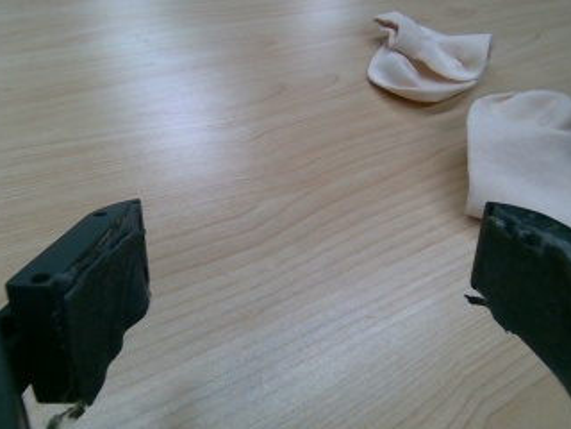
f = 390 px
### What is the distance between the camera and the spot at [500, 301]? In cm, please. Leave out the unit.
9.0

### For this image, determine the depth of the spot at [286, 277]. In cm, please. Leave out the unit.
16.3

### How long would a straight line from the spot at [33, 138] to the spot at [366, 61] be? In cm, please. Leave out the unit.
23.6

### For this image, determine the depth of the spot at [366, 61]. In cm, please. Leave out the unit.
30.2

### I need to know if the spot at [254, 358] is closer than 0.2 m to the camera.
Yes.

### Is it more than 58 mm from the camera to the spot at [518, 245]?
Yes.

